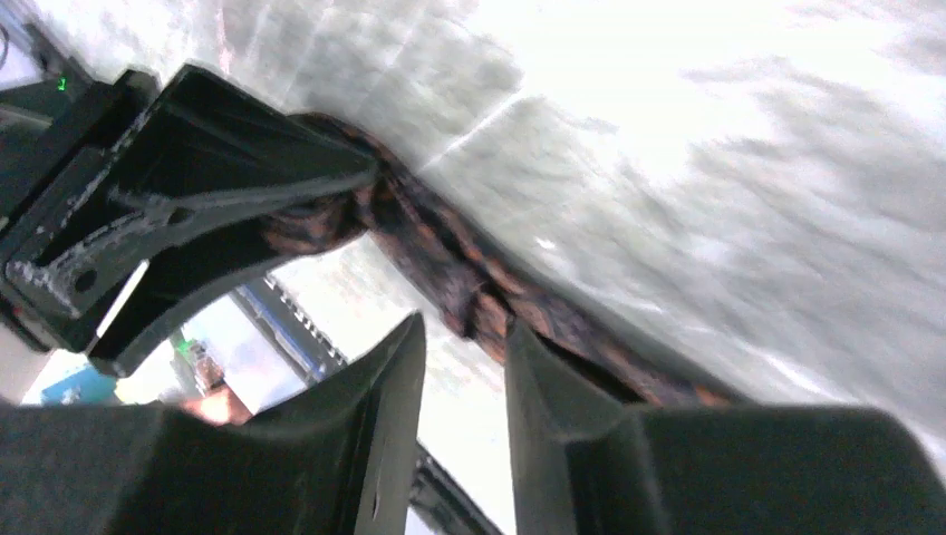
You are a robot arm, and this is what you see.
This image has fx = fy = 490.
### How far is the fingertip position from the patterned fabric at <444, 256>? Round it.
That's about 6 cm.

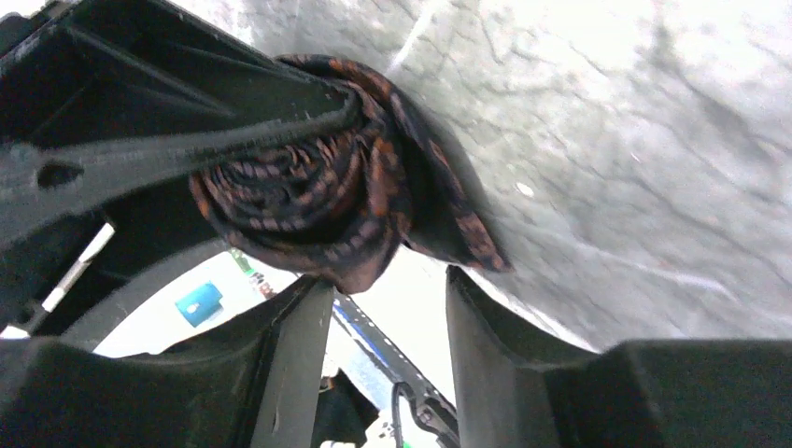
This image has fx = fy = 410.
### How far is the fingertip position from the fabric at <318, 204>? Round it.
That's about 4 cm.

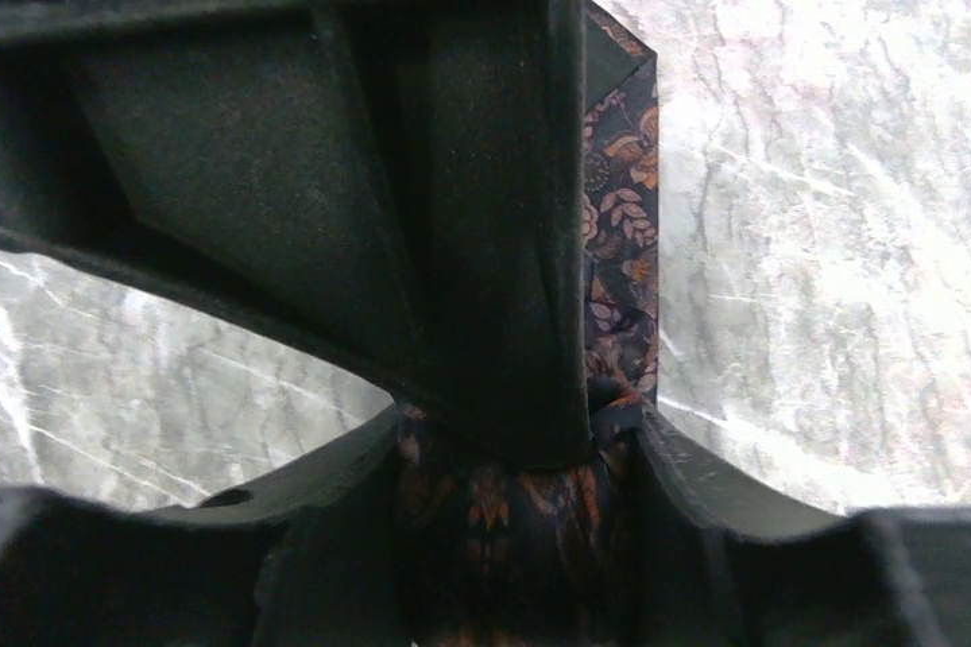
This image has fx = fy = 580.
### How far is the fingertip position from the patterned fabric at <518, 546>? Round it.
That's about 5 cm.

